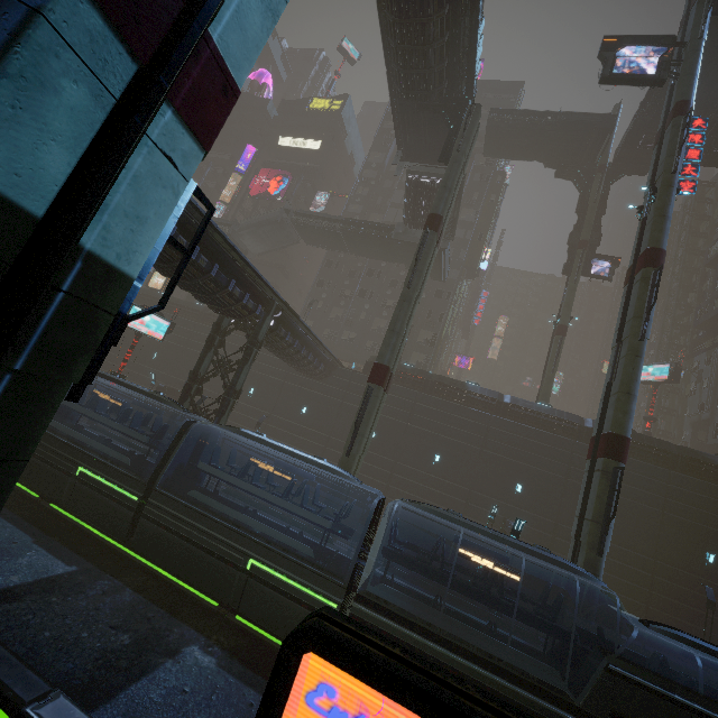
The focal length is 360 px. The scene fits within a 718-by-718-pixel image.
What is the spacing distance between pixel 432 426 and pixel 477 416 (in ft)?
11.9

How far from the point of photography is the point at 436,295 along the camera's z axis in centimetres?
4488

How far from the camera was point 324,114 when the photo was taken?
58.5m

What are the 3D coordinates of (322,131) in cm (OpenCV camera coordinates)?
(-589, -3672, 5803)

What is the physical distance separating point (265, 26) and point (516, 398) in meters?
29.0

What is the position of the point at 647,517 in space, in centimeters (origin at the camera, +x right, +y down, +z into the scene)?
(1949, 1071, 2422)

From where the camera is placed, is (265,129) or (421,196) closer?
(421,196)

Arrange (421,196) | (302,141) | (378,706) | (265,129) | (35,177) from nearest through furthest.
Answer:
(35,177), (378,706), (421,196), (302,141), (265,129)

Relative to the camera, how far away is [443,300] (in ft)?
145

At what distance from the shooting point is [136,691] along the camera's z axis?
8.63 metres

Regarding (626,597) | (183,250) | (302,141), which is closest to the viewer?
(183,250)

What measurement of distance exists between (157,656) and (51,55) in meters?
13.1

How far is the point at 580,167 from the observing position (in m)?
36.7

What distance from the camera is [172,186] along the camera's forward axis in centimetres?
459

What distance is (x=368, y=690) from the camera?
11234 millimetres

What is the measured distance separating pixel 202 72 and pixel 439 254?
106 ft

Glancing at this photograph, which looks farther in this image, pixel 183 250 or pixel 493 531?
pixel 493 531

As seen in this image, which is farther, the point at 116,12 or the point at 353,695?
the point at 353,695

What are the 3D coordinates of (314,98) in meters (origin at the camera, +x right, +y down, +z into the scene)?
(-7.33, -43.14, 59.38)

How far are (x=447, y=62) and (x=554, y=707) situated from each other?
2923 cm

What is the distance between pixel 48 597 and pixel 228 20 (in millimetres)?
14870

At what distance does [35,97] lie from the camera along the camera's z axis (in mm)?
3150

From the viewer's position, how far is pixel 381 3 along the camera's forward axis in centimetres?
2047
